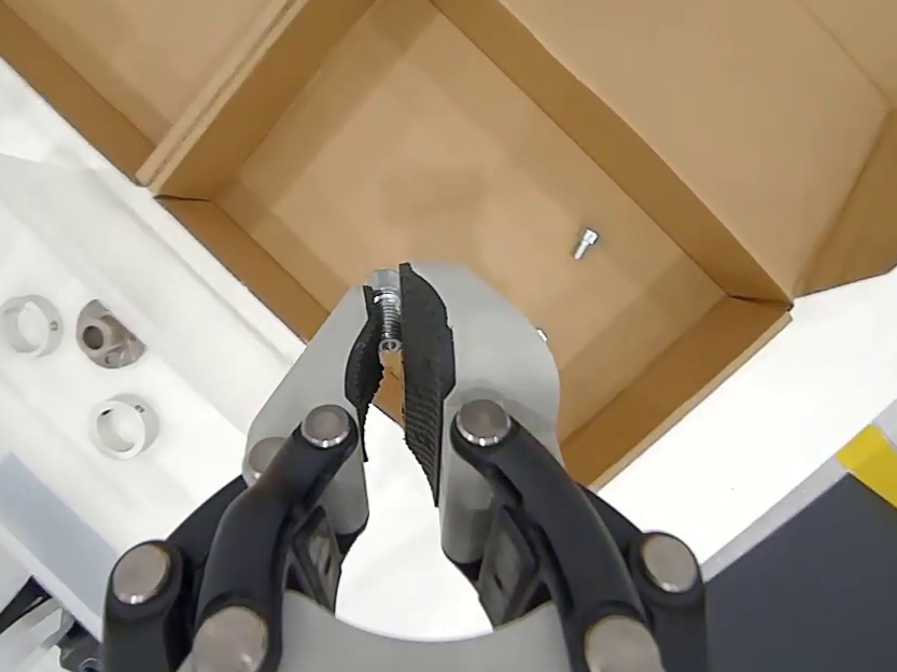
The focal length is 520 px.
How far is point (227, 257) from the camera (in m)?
0.32
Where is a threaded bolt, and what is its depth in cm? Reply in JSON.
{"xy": [386, 312], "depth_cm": 12.6}
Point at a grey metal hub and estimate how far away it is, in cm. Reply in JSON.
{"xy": [104, 334], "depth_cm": 37.6}
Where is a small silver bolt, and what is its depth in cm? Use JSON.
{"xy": [584, 243], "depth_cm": 33.5}
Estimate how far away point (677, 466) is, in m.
0.36
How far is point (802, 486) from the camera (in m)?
1.02
